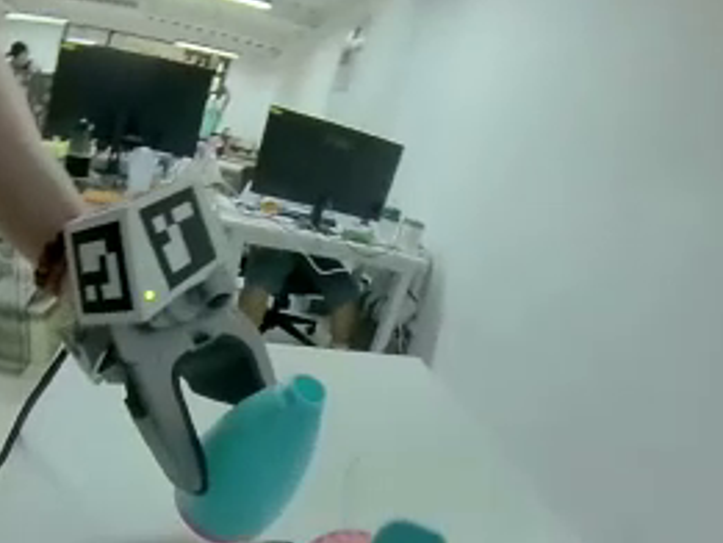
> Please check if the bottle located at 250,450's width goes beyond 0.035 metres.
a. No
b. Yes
b
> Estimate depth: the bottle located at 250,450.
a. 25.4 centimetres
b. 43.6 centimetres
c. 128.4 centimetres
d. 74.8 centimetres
a
